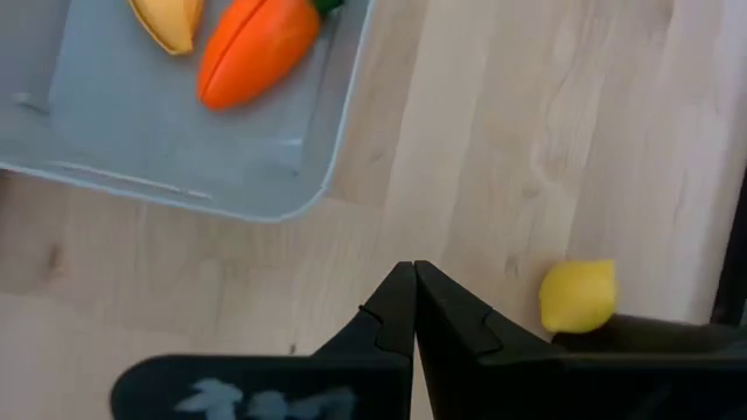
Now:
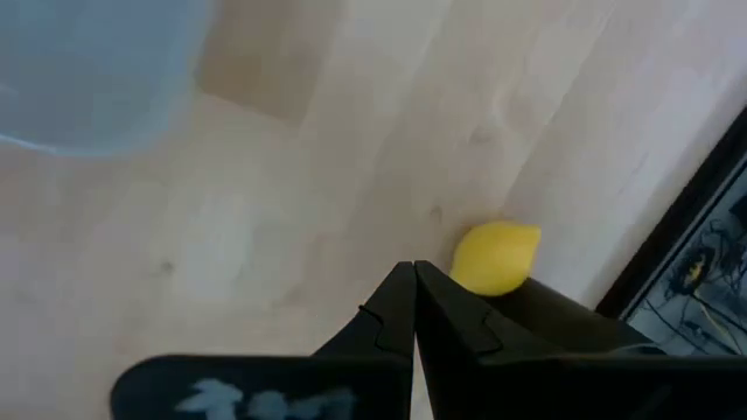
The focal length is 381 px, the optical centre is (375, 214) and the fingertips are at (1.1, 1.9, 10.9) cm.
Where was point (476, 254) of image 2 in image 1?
[557, 295]
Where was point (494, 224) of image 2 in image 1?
[566, 265]
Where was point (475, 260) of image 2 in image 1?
[558, 301]
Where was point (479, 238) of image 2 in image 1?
[556, 280]
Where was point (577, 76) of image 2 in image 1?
[594, 129]
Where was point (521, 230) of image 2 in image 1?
[592, 264]
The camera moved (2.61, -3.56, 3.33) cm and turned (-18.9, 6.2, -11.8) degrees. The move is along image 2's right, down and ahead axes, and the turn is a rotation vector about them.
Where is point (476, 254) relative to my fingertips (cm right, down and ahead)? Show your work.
Same point in image 1: (557, 295)
Lens distortion: small
Corrected for the turn = (557, 295) rotated by (18.9, -6.2, 11.8) degrees = (498, 197)
Disparity in y = 197 - 254 = -57 px
Pixels from centre = 197 - 214 = -17 px
Depth = (focal length × move down - pixels from centre × move ahead) / disparity = (381 × (-3.56) - (-17) × 3.33) / (-57) = (-1356.36 - (-56.61)) / (-57) = -1299.75 / (-57) = 22.8 cm
Right of the camera = (x - centre x) × depth / focal length = (476 - 375) × 22.8 / 381 = 6.0 cm
Down from the camera = (y - centre y) × depth / focal length = (254 - 214) × 22.8 / 381 = 2.4 cm
Offset = (right, down, depth) - fingertips = (6.0, 2.4, 22.8) - (1.1, 1.9, 10.9) = (4.9, 0.5, 11.9) cm
Is that point where the fingertips would close? no
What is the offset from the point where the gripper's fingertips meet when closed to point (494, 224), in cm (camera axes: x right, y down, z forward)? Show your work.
Same point in image 1: (566, 265)
Lens distortion: small
Corrected for the turn = (566, 265) rotated by (18.9, -6.2, 11.8) degrees = (515, 172)
Disparity in y = 172 - 224 = -52 px
Pixels from centre = 172 - 214 = -42 px
Depth = (focal length × move down - pixels from centre × move ahead) / disparity = (381 × (-3.56) - (-42) × 3.33) / (-52) = (-1356.36 - (-139.86)) / (-52) = -1216.5 / (-52) = 23.4 cm
Right of the camera = (x - centre x) × depth / focal length = (494 - 375) × 23.4 / 381 = 7.3 cm
Down from the camera = (y - centre y) × depth / focal length = (224 - 214) × 23.4 / 381 = 0.6 cm
Offset = (right, down, depth) - fingertips = (7.3, 0.6, 23.4) - (1.1, 1.9, 10.9) = (6.2, -1.3, 12.5) cm
Is that point where the fingertips would close? no
